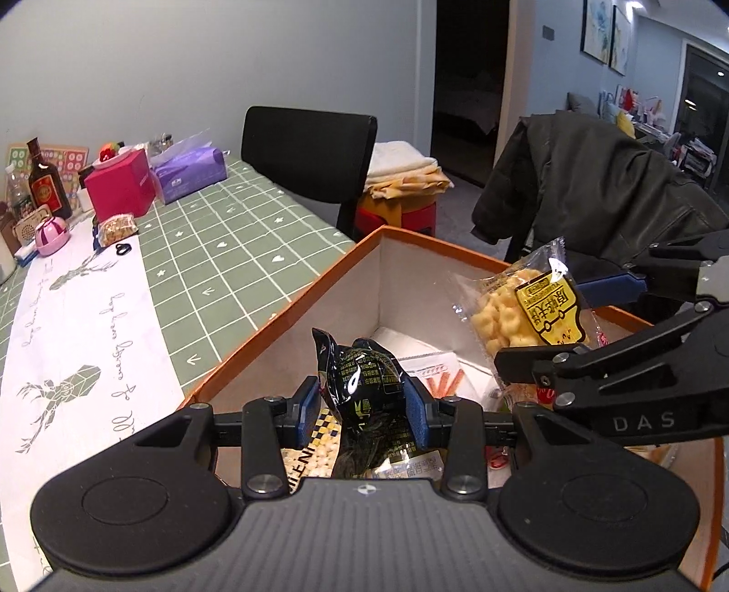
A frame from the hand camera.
between the black snack packet near <364, 387> and the open orange-rimmed box near <318, 283> which is further from camera
[1] the black snack packet
[2] the open orange-rimmed box
Answer: [2] the open orange-rimmed box
i need the depth for the surface at <447, 142>
[1] 4113 mm
[2] 2904 mm
Answer: [2] 2904 mm
Need the closer of the surface at <464, 347> and the surface at <164, 229> to the camera.
[1] the surface at <164, 229>
[2] the surface at <464, 347>
Answer: [2] the surface at <464, 347>
How far back from the lens is the green checked table near <218, 246>?
[1] 233 mm
[2] 120 mm
[3] 455 mm
[4] 61 mm
Answer: [3] 455 mm
Tell me the distance between the camera and the surface at <507, 147>.
[1] 1109 mm
[2] 650 mm
Answer: [2] 650 mm
What distance separates the surface at <397, 381> from the camera?
[1] 231 mm
[2] 143 mm
Answer: [2] 143 mm
